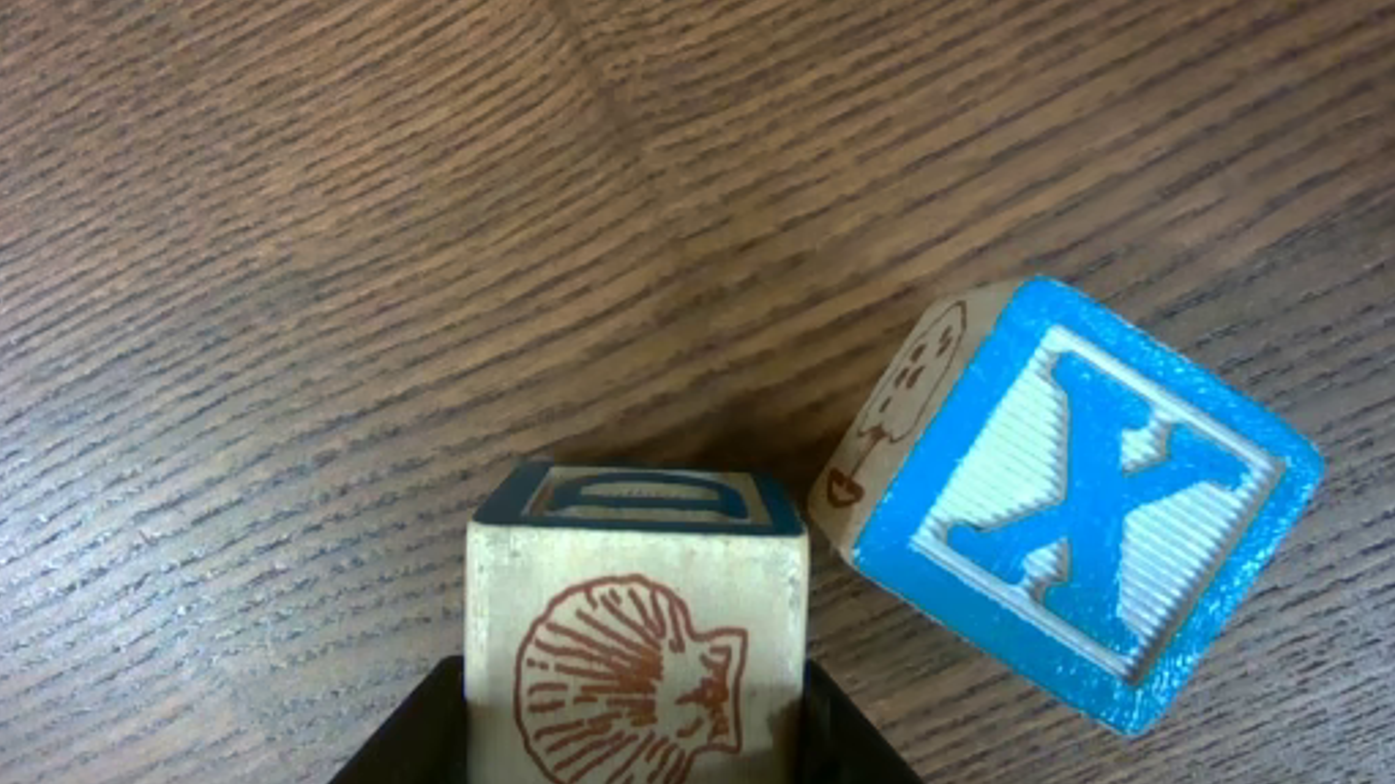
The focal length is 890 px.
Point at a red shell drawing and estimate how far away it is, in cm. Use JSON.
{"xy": [626, 678], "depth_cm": 7.6}
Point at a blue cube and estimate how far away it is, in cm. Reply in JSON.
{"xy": [1063, 490], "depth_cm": 7.4}
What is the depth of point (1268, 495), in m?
0.072
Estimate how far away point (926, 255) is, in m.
0.104
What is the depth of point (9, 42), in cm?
11.3
